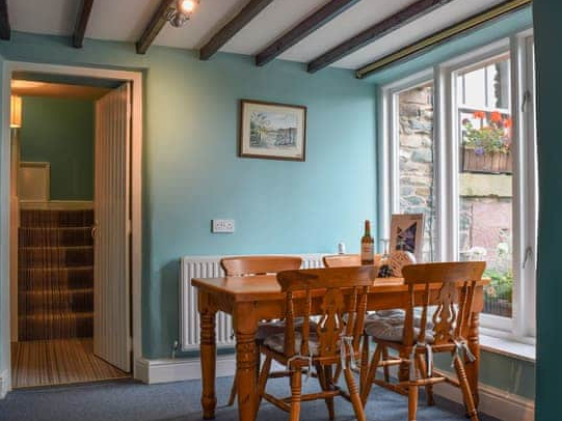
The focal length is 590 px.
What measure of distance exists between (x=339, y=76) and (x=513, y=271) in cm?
208

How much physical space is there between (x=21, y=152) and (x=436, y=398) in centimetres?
548

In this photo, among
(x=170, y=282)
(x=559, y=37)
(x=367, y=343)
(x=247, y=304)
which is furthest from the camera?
(x=170, y=282)

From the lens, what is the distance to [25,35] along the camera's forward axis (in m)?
3.82

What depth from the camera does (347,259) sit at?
146 inches

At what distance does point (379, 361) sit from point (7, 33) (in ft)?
9.78

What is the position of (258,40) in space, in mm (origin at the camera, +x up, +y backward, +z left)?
(1162, -4061, 156)

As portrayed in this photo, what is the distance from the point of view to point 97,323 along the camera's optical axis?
4.75 meters

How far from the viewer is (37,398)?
12.0 ft

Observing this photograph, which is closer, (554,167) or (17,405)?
(554,167)

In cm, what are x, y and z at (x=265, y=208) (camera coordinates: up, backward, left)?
(1, -444, 12)

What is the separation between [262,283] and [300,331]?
14.9 inches

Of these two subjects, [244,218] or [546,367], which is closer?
[546,367]

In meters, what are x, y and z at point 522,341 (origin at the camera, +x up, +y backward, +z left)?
(-0.76, -3.44, -1.40)

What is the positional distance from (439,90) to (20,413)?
3382 mm

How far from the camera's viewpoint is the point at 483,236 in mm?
3885

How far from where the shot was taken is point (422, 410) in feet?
11.1

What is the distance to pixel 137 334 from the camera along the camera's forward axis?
4159 mm

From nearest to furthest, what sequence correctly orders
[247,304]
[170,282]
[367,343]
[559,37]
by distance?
[559,37] < [247,304] < [367,343] < [170,282]

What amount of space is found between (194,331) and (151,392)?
519mm

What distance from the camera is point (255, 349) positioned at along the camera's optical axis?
2.83 meters

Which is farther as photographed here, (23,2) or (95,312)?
(95,312)

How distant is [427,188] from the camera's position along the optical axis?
4.46 meters
